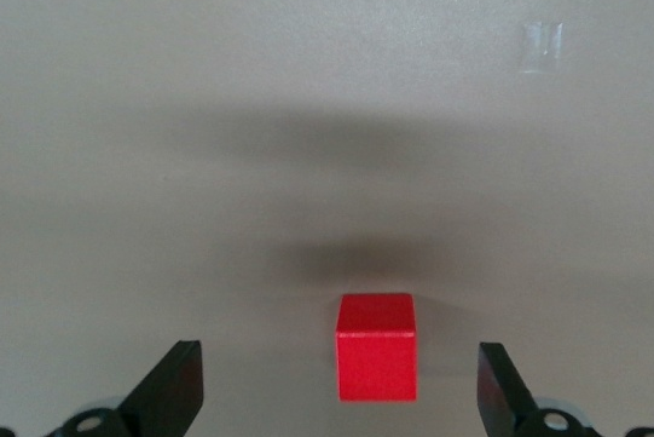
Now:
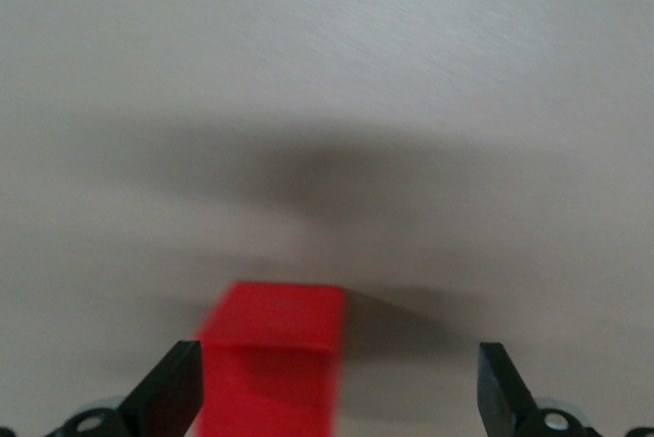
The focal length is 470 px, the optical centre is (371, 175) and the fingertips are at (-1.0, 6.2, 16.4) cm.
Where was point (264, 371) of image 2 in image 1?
[372, 349]
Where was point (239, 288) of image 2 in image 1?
[346, 298]
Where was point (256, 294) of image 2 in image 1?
[358, 301]
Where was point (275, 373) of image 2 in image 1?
[378, 351]
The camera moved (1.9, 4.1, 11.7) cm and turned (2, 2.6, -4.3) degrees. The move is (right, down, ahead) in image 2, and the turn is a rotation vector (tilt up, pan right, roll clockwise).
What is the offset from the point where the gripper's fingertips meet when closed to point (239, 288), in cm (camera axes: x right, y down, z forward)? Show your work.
Same point in image 1: (346, 298)
Lens distortion: small
With the camera's turn undone = (346, 298) rotated by (-2, -2.6, 4.3) degrees = (314, 313)
Disparity in x = 314 - 239 = 75 px
Pixels from centre = 314 - 371 = -57 px
Depth = (focal length * move right - pixels from centre * move ahead) / disparity = (470 * 1.9 - (-57) * 11.7) / 75 = (893 - (-666.9)) / 75 = 1559.9 / 75 = 20.8 cm
Right of the camera = (x - centre x) * depth / focal length = (239 - 371) * 20.8 / 470 = -5.8 cm
Down from the camera = (y - centre y) * depth / focal length = (288 - 175) * 20.8 / 470 = 5.0 cm
From the fingertips = (right, down, depth) - fingertips = (-5.8, 5.0, 20.8) - (-1.0, 6.2, 16.4) = (-4.8, -1.2, 4.4) cm
Between the fingers? no
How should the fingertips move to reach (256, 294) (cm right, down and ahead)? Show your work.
Same point in image 1: (358, 301)
Lens distortion: small
With the camera's turn undone = (358, 301) rotated by (-2, -2.6, 4.3) degrees = (326, 317)
Disparity in x = 326 - 256 = 70 px
Pixels from centre = 326 - 371 = -45 px
Depth = (focal length * move right - pixels from centre * move ahead) / disparity = (470 * 1.9 - (-45) * 11.7) / 70 = (893 - (-526.5)) / 70 = 1419.5 / 70 = 20.3 cm
Right of the camera = (x - centre x) * depth / focal length = (256 - 371) * 20.3 / 470 = -5.0 cm
Down from the camera = (y - centre y) * depth / focal length = (294 - 175) * 20.3 / 470 = 5.1 cm
From the fingertips = (right, down, depth) - fingertips = (-5.0, 5.1, 20.3) - (-1.0, 6.2, 16.4) = (-4.0, -1.1, 3.9) cm
Between the fingers? no
